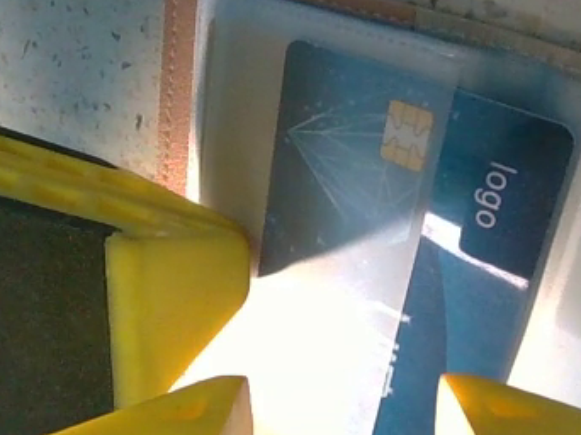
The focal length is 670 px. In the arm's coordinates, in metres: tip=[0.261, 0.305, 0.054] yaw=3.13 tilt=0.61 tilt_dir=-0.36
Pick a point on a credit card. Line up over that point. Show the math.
Credit card: pixel (502, 208)
Spot straight below the gripper: (444, 313)
Offset right in the image ≈ 0.010 m
Offset up in the image ≈ 0.022 m
Image right, in the arm's axes = (cos(yaw), sin(yaw)) = (cos(3.13), sin(3.13)) = (-1.000, 0.012)
Image up, in the arm's axes = (-sin(yaw), cos(yaw)) = (-0.012, -1.000)
Move = offset right × image right + offset up × image up = 0.010 × (-1.000, 0.012) + 0.022 × (-0.012, -1.000) = (-0.010, -0.022) m
Goal = tip + move = (0.261, 0.305) + (-0.010, -0.022) = (0.251, 0.283) m
Length of the move = √((-0.010)² + (-0.022)²) = 0.024 m
Already lined up (within 0.02 m)? 0.024 ≥ 0.02, so no
